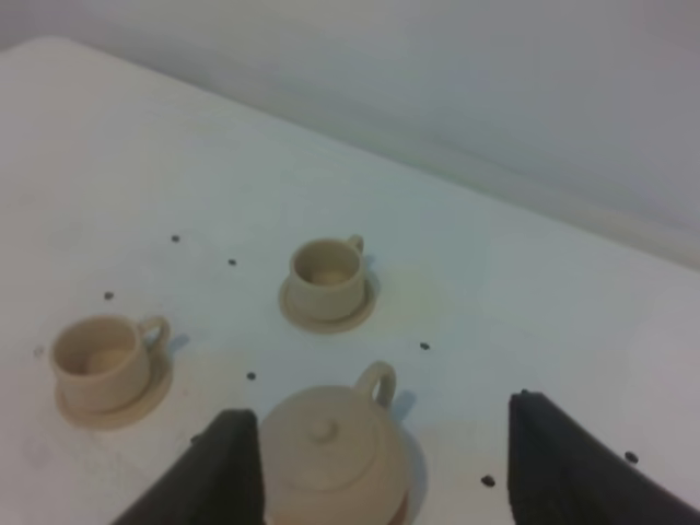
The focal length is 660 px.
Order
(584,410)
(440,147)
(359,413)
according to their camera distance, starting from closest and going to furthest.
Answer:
1. (359,413)
2. (584,410)
3. (440,147)

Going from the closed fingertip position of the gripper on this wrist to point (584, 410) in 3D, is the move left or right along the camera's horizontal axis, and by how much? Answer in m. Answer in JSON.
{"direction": "right", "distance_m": 0.152}

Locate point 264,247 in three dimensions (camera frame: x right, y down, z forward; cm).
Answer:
(-7.1, -1.5, 55.9)

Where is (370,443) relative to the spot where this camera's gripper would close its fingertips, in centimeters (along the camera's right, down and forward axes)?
(0.7, 6.3, 22.7)

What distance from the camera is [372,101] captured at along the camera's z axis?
673 mm

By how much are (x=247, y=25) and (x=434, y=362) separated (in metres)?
0.433

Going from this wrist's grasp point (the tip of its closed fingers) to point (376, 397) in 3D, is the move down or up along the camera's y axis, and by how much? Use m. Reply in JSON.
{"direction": "down", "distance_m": 0.050}

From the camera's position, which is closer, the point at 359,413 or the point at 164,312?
the point at 359,413

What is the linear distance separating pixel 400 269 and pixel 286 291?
0.319 ft

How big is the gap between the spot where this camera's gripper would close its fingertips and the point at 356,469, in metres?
0.228

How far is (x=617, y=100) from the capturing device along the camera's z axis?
0.535m

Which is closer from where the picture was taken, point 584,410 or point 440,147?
point 584,410

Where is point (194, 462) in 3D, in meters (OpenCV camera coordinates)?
(-0.022, 0.028, 0.096)

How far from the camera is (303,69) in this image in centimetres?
69.8

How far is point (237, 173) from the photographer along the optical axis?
2.101ft

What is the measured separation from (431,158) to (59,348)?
399mm

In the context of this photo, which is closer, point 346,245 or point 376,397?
point 376,397

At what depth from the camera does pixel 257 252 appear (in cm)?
55.4

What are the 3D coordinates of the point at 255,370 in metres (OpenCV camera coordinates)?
(-0.065, 0.073, 0.462)

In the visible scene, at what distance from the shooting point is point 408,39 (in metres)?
0.606

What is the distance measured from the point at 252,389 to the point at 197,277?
0.124 metres

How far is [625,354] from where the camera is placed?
0.476 metres

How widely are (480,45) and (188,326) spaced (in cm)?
33.9

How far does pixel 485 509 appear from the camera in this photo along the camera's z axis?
0.389 meters

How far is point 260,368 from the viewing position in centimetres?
46.3

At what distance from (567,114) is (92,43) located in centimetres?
62.4

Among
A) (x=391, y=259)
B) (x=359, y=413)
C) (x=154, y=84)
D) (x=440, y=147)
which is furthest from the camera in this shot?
(x=154, y=84)
